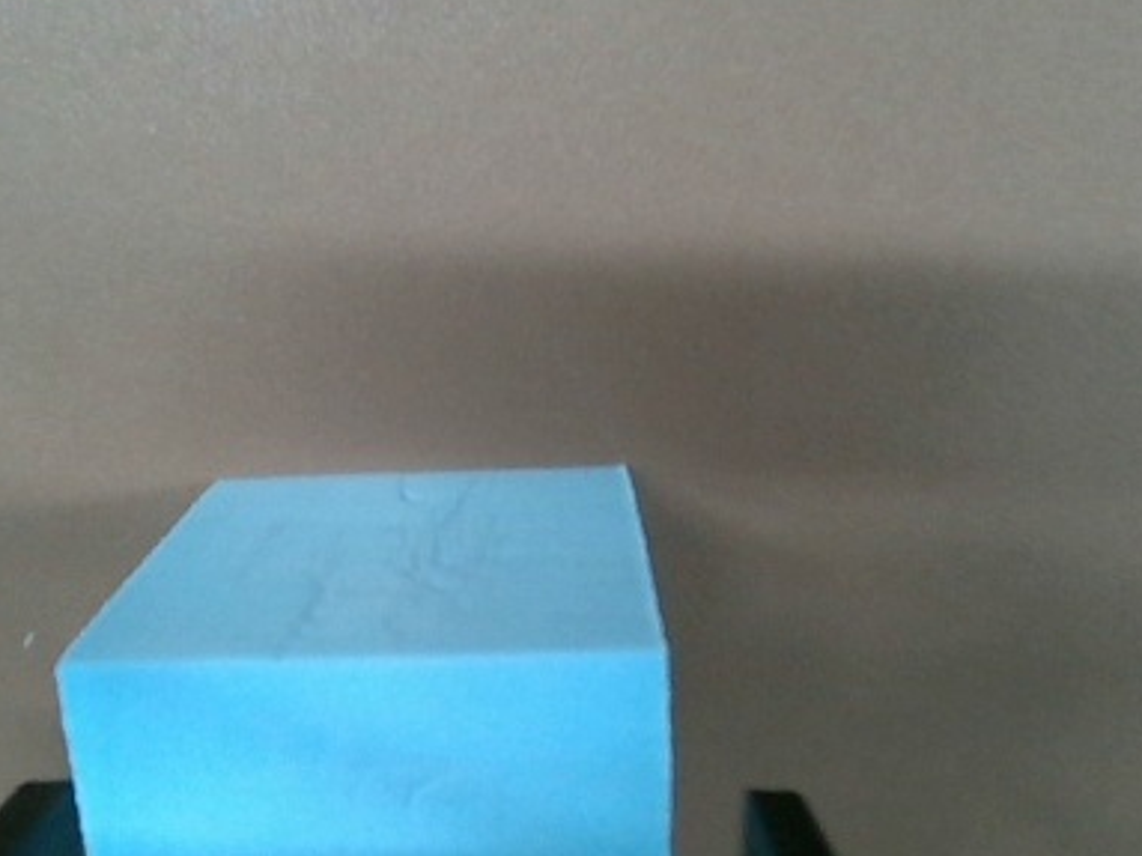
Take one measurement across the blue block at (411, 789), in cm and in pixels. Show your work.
Actual size ~ 5.8 cm
Edges: (80, 793), (670, 786)
Size in the image = sqrt((670 - 80)**2 + (793 - 786)**2) = 590 px
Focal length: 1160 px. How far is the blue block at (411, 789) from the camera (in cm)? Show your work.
Depth = focal length * actual size / size in the image = 1160 * 5.8 / 590 = 11.4 cm
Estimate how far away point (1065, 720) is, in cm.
17.3
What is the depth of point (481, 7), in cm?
15.2
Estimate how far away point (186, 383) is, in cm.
16.4
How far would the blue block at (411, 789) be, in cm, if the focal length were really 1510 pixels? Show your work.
Depth = focal length * actual size / size in the image = 1510 * 5.8 / 590 = 14.8 cm
